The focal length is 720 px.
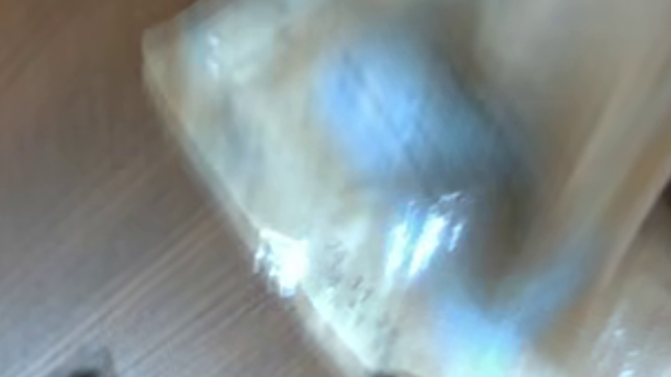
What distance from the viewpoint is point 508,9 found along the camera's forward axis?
0.535 ft

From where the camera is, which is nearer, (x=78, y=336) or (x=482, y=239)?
(x=482, y=239)

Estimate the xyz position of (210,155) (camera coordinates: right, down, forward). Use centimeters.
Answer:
(-3.4, -0.9, 19.1)

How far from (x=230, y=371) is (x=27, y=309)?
0.07 meters

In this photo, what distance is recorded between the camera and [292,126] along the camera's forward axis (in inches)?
6.96

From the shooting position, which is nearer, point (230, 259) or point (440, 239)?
point (440, 239)

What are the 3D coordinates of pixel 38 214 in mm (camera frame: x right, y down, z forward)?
(-91, 8, 209)

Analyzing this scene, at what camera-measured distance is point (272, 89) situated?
179mm

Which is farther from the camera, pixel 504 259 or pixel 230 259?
pixel 230 259

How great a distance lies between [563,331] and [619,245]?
2.1 cm

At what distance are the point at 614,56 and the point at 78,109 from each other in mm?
141

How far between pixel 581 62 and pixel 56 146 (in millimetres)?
144

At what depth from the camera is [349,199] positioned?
0.566 feet

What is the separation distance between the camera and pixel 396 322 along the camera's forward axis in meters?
0.17

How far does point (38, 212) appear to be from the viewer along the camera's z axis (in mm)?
209

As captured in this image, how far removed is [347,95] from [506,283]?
0.179 feet

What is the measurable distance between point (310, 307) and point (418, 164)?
0.157ft

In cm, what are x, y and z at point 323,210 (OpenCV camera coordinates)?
(-0.4, 0.5, 17.6)

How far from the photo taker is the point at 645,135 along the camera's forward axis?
0.508ft

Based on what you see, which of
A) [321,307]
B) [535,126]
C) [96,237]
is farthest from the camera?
[96,237]

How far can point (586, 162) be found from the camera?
6.22 inches

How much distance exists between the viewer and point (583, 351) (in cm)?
16.1

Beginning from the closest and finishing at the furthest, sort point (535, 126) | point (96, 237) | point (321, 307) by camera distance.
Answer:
point (535, 126) → point (321, 307) → point (96, 237)
